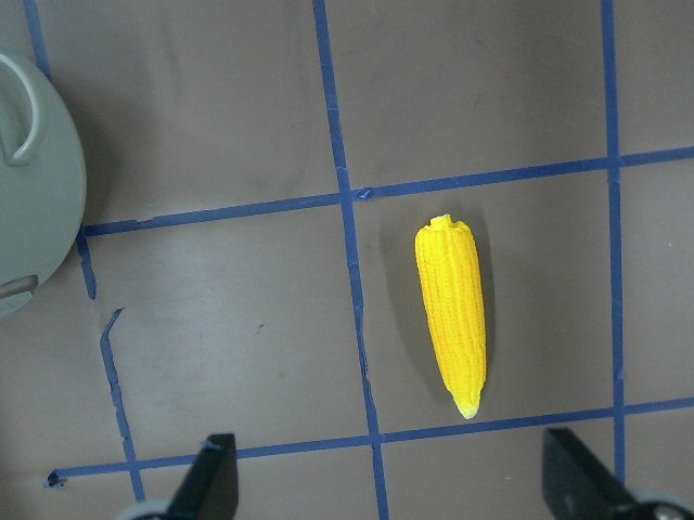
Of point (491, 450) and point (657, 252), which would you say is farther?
point (491, 450)

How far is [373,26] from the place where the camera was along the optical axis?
41.9cm

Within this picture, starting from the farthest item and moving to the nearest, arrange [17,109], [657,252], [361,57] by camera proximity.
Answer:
[657,252] → [361,57] → [17,109]

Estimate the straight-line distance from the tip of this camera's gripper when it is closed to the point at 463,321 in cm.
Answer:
27.9

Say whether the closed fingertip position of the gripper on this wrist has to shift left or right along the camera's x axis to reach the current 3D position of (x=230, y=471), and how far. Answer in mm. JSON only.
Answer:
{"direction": "left", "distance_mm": 45}

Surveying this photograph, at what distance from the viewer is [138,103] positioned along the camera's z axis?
0.434 m

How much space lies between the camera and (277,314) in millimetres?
469

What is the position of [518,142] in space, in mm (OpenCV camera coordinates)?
(148, -104, 436)

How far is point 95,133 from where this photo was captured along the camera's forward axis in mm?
439

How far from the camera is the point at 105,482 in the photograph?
1.662 feet

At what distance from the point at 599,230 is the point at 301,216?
0.266 meters

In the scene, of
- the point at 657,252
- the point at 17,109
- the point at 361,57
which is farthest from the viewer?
the point at 657,252

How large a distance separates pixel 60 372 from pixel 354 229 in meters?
0.316

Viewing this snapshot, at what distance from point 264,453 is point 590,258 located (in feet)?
1.185

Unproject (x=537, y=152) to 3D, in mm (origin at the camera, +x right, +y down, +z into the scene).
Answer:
(164, -95, 437)

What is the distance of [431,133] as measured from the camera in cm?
43.5

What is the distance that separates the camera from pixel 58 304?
1.545ft

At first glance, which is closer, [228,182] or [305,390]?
[228,182]

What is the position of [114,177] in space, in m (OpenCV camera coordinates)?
(-0.207, -0.075, 0.446)

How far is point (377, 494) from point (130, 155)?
40.0cm

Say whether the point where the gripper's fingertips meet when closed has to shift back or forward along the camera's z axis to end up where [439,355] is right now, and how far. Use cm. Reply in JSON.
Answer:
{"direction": "forward", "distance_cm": 28.3}

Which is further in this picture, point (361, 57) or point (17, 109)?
point (361, 57)

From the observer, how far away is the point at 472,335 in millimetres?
431

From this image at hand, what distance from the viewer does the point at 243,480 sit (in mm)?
504

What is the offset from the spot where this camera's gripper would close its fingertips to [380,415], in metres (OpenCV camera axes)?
(0.018, 0.091, 0.327)

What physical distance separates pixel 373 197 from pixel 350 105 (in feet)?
0.266

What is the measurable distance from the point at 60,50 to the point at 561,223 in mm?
459
